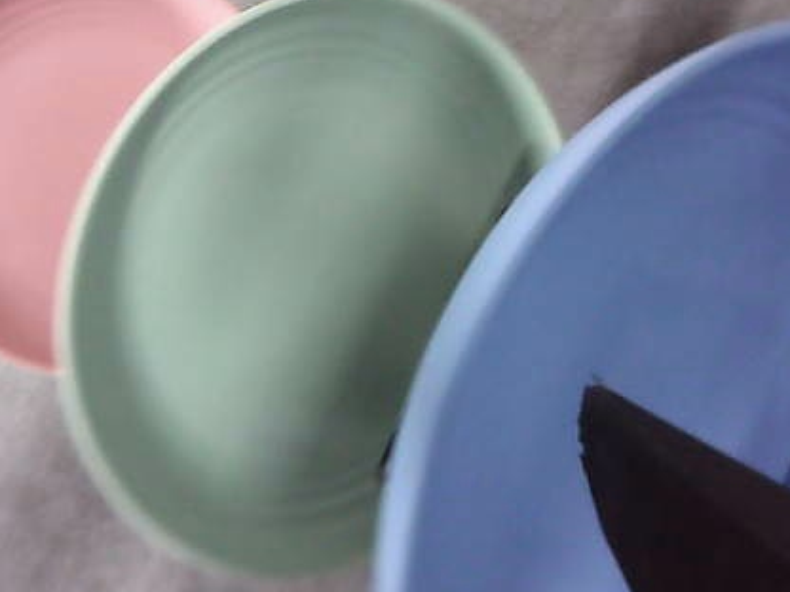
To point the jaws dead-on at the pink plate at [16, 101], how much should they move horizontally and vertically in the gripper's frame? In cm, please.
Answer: Left: 12.3cm; down: 2.6cm.
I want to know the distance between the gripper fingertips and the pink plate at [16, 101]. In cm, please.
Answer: Roughly 32.1cm.
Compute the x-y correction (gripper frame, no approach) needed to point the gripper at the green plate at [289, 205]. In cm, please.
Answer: Right: 0.5cm; down: 3.2cm.
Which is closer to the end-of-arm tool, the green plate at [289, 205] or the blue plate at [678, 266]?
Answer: The blue plate.
